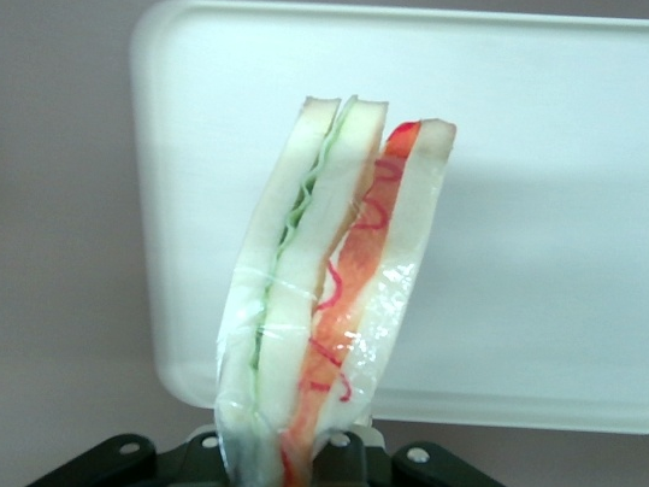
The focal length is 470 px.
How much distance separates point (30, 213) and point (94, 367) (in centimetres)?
11.9

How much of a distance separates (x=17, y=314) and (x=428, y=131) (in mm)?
337

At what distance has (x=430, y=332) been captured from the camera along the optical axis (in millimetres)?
320

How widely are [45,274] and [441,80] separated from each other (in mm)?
293

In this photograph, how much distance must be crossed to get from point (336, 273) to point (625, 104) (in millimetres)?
247

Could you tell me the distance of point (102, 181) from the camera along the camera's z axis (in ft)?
1.003

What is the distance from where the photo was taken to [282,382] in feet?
0.362

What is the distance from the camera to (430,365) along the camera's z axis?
1.074 feet

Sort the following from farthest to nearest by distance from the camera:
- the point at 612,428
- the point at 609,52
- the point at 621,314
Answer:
1. the point at 612,428
2. the point at 621,314
3. the point at 609,52

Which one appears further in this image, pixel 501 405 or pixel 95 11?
pixel 501 405

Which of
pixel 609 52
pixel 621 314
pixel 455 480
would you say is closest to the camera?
pixel 455 480

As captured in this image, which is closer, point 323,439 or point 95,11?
point 323,439

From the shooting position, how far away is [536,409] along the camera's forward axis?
0.332 meters

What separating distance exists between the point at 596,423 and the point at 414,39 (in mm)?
296

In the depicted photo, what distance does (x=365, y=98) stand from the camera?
27.8 centimetres

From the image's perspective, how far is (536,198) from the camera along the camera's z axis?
0.947 ft

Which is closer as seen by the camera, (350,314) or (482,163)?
(350,314)

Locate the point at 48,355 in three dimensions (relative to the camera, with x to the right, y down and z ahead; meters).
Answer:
(-0.205, 0.083, 0.347)

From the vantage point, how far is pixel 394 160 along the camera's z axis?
4.96 inches

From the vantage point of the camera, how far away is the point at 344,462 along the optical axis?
10.7 centimetres

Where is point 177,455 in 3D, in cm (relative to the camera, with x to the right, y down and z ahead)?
(-3.6, 5.1, 11.2)

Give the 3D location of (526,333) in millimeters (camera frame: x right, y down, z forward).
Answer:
(139, 62, 315)

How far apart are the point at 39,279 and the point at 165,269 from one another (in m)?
0.093
